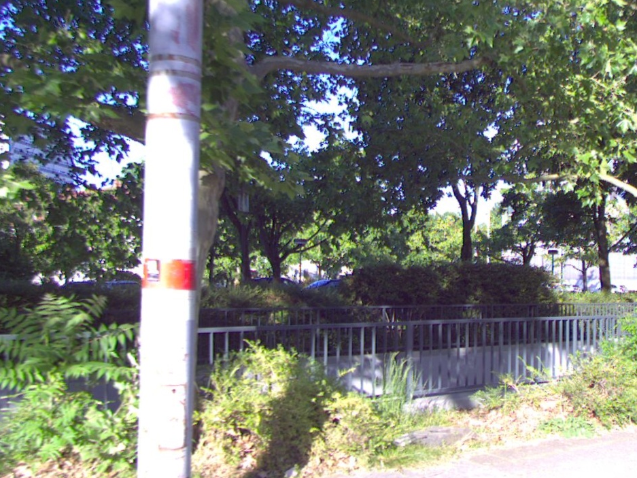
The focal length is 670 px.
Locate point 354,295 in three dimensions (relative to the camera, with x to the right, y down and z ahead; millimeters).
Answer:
(769, 1153, 14087)

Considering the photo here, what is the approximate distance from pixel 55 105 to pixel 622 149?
5.26 m

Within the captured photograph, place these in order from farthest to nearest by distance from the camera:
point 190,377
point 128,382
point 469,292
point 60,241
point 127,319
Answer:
point 469,292
point 60,241
point 127,319
point 128,382
point 190,377

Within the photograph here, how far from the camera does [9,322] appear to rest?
4383 millimetres

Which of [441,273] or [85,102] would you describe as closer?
[85,102]

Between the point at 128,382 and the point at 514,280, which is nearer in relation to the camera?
the point at 128,382

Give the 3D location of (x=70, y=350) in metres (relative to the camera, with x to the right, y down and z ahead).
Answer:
(-1.62, 0.71, 4.49)

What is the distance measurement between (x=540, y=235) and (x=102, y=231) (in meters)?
35.0

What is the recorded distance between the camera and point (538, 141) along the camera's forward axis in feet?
26.7

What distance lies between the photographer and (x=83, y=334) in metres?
4.56

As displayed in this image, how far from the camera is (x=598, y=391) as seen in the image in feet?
21.8

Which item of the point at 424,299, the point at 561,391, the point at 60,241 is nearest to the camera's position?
the point at 561,391

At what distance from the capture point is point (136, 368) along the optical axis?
405 inches

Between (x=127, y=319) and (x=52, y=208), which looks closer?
(x=127, y=319)

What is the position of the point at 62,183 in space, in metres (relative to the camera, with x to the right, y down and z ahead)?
(-4.72, -0.97, 12.91)

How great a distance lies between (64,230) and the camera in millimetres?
13181

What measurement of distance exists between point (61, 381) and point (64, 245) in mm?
8121

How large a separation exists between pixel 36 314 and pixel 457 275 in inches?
480

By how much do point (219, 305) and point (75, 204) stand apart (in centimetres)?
324

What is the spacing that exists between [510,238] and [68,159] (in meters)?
28.8

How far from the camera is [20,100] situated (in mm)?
5293

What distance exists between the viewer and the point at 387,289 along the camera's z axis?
1378 centimetres

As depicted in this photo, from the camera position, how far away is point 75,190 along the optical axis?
12122mm
